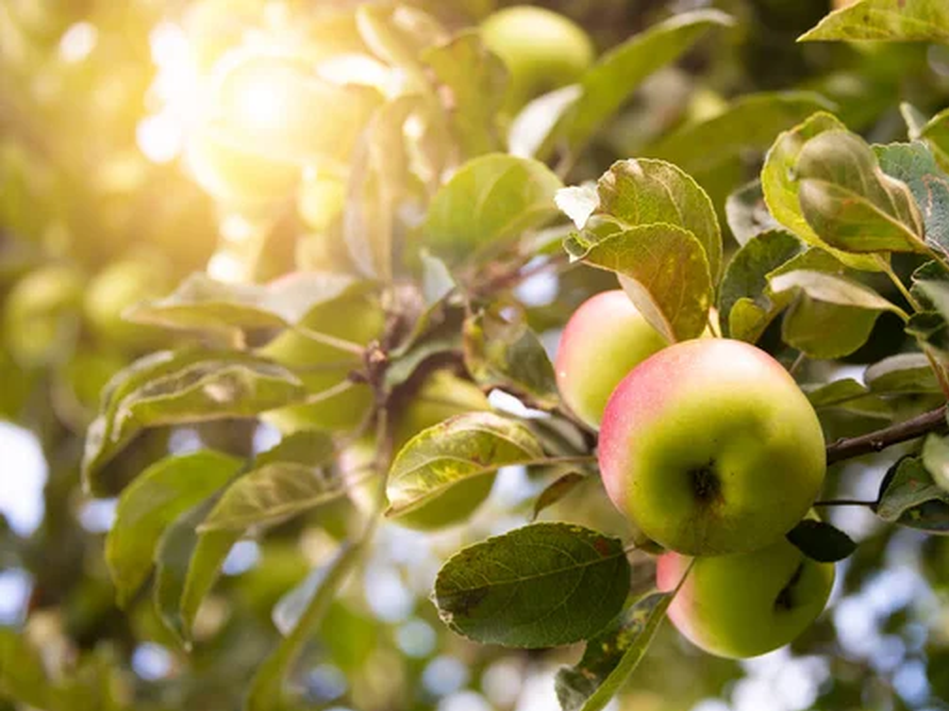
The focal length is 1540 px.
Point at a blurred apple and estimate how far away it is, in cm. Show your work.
Position in the image: (125, 297)
Edges: (106, 342), (153, 251)
Span in pixels = √((153 − 106)² + (342 − 251)²) = 102 px
Real span ≈ 6.4 cm
Distance = focal length × real span ÷ span in pixels = 1540 × 6.4 ÷ 102 = 96.6 cm
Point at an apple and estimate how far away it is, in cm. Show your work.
Position in the image: (712, 447)
Edges: (606, 412), (819, 485)
Span in pixels = √((819 − 606)² + (485 − 412)²) = 225 px
Real span ≈ 6.3 cm
Distance = focal length × real span ÷ span in pixels = 1540 × 6.3 ÷ 225 = 43.1 cm
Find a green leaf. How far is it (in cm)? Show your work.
Position in the image: (242, 302)
Edges: (123, 315), (357, 287)
Span in pixels = √((357 − 123)² + (315 − 287)²) = 236 px
Real span ≈ 8.4 cm
Distance = focal length × real span ÷ span in pixels = 1540 × 8.4 ÷ 236 = 54.8 cm
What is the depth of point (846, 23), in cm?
46.2
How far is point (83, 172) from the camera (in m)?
1.046
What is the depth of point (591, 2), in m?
0.996
